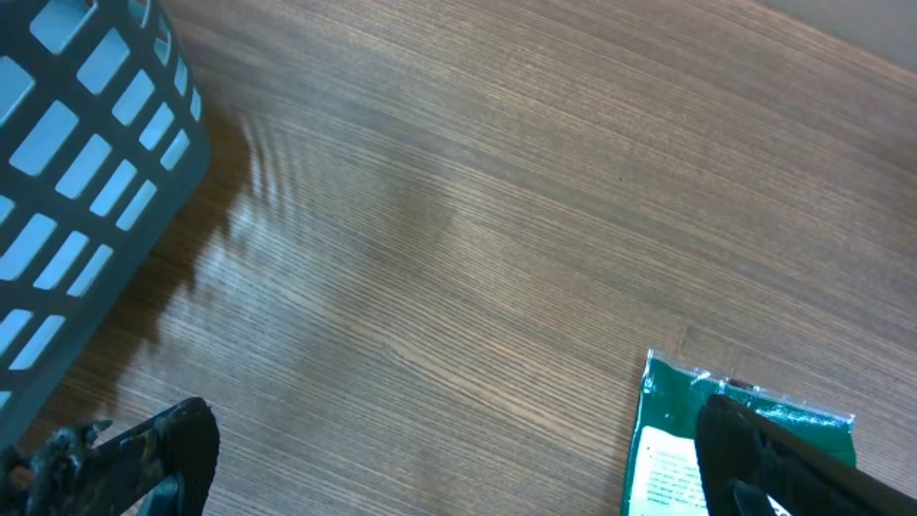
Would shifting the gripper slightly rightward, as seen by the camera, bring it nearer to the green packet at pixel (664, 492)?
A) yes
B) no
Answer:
A)
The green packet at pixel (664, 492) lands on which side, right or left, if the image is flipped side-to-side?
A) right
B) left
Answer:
B)
